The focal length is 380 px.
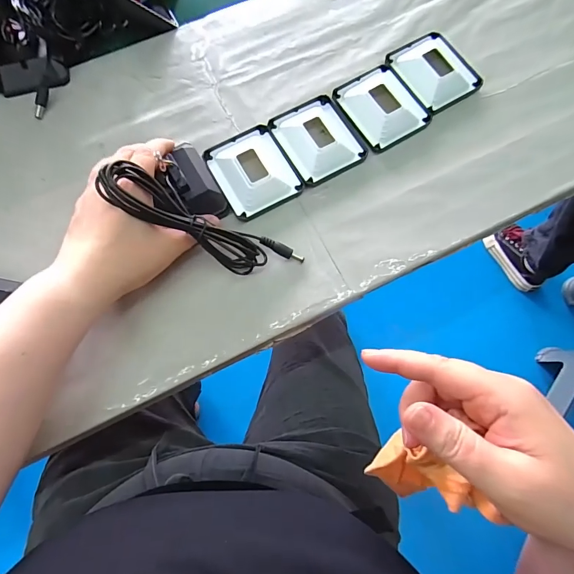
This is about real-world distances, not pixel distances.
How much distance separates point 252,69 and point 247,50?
0.02 meters

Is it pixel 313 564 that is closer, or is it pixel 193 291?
pixel 313 564

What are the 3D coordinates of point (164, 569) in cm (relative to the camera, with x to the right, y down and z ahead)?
(-5.9, 13.7, 18.2)

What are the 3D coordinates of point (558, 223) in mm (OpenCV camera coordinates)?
(618, -145, 855)

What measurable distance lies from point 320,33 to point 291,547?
1.474ft

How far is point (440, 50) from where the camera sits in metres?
0.37

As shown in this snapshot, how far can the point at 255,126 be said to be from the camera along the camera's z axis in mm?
358

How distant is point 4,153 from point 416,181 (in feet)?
1.27

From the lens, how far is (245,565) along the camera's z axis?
0.618 ft

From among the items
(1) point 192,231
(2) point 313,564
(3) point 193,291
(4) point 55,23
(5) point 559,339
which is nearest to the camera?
(2) point 313,564

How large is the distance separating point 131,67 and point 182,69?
2.15 inches

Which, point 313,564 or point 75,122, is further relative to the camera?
point 75,122

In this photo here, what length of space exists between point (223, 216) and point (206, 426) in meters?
0.79

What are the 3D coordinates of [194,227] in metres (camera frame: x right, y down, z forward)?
(-0.070, -0.045, 0.284)

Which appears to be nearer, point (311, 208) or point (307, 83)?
point (311, 208)

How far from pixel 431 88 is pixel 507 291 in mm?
896

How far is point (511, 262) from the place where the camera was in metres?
1.08

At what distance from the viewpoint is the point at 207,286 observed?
12.39 inches

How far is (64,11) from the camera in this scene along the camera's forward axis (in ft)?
1.25

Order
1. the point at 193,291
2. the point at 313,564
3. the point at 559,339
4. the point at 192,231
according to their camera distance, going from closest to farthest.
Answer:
1. the point at 313,564
2. the point at 192,231
3. the point at 193,291
4. the point at 559,339

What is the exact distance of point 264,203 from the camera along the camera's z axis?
13.11 inches

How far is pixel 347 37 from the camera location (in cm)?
39.2

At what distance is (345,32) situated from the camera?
39.4cm
